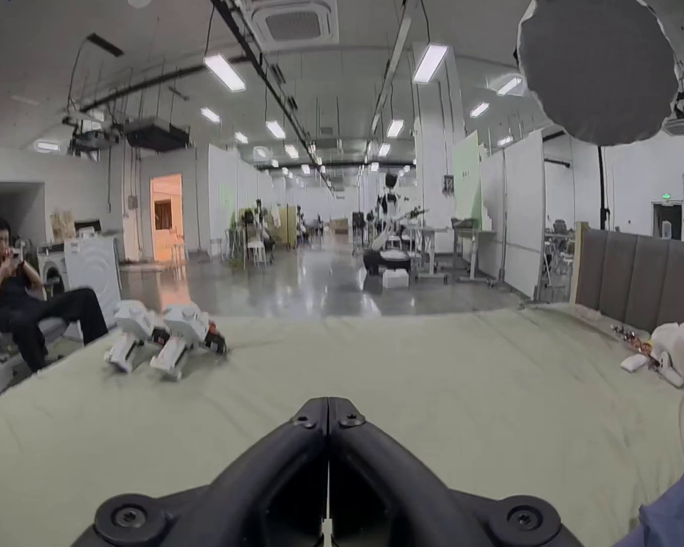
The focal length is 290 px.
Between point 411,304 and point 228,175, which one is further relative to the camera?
point 228,175

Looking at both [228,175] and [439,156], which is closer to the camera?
[439,156]

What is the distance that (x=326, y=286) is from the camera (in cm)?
371.6

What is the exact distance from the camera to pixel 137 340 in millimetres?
662

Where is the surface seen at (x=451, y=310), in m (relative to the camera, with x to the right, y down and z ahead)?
(1.035, 0.350, 2.573)

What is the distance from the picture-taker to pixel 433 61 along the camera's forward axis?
341.8cm

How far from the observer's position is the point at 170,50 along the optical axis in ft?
12.379

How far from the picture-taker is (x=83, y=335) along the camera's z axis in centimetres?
114.8

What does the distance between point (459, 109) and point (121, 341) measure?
6.736 meters

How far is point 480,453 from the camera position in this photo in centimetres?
36.6

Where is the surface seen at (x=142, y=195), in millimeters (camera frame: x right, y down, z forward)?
(-4980, -1996, 5859)

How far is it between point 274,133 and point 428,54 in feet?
15.480

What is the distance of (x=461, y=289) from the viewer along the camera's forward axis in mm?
3336

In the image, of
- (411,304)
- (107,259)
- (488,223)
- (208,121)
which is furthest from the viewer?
(208,121)

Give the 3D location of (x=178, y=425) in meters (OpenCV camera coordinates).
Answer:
(-0.300, 0.284, 0.423)

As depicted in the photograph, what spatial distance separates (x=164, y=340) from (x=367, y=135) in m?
8.023

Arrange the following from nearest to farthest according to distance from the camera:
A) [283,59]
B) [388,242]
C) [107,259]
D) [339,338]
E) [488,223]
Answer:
[339,338], [107,259], [488,223], [388,242], [283,59]

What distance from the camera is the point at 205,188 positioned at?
19.927 ft

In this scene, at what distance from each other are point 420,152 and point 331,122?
10.792ft

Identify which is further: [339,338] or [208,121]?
[208,121]

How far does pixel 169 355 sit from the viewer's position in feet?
1.934

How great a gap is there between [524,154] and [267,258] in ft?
16.081

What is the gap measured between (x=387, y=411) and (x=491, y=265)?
3.760 m
